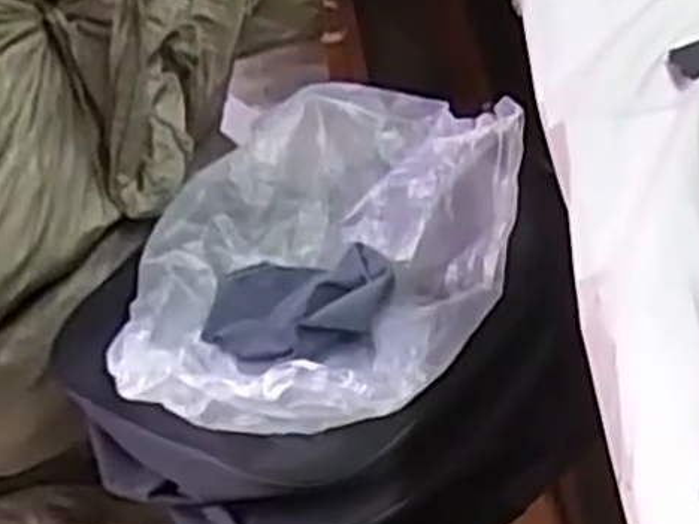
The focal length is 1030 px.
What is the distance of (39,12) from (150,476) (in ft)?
1.763

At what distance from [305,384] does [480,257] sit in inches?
9.79

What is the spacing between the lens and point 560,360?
0.907 metres

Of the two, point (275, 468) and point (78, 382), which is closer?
point (275, 468)

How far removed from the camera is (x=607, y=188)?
23.83 inches

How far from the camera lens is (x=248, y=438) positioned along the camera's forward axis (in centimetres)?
90.1

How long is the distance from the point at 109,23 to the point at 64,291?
0.942 ft

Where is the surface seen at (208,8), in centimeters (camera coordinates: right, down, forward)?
(-13.8, -27.0, 123.2)

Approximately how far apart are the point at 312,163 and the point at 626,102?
0.500 meters

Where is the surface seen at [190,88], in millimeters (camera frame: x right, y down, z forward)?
(-161, -186, 1251)

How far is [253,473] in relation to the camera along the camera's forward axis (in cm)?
87.5

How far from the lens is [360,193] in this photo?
42.52 inches

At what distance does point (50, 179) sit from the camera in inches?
46.42

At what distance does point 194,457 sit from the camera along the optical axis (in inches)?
35.93

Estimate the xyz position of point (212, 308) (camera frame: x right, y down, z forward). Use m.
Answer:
(-0.120, 0.047, 1.042)

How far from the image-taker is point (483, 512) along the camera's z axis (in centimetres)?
88.3

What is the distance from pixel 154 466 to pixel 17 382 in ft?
1.084

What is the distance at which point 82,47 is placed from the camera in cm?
122.5

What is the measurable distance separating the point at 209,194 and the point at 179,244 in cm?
5.9
